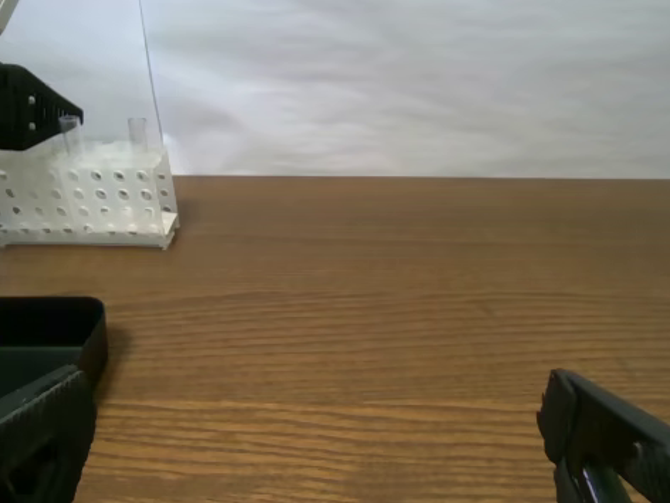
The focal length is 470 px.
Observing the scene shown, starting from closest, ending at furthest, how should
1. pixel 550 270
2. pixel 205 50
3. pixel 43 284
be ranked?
pixel 43 284
pixel 550 270
pixel 205 50

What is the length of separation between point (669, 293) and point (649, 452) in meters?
0.448

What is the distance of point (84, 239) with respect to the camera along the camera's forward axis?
46.9cm

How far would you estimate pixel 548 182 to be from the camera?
25.27 inches

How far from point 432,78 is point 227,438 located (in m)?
0.477

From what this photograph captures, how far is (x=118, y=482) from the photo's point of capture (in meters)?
0.260

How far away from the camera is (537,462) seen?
28.4 centimetres

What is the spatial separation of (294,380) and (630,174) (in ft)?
1.906

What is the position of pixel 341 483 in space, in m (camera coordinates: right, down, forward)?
(0.004, 0.134, 0.267)

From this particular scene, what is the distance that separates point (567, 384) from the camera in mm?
92

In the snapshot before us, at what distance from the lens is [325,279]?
1.431ft

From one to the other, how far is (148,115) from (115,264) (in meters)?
0.235

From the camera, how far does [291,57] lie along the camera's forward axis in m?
0.558

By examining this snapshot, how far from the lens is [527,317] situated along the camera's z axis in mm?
399

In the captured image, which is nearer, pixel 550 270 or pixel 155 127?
pixel 550 270

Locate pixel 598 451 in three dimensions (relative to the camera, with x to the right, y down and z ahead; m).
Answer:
(0.045, 0.034, 0.080)

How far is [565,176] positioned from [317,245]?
1.279 ft

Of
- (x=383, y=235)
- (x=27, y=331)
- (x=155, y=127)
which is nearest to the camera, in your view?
(x=27, y=331)

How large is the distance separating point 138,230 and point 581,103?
556 mm

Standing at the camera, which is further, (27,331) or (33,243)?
(33,243)

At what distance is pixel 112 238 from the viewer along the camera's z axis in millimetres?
468

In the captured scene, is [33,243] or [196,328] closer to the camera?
[196,328]

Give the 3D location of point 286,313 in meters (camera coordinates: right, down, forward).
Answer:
(-0.042, 0.053, 0.394)
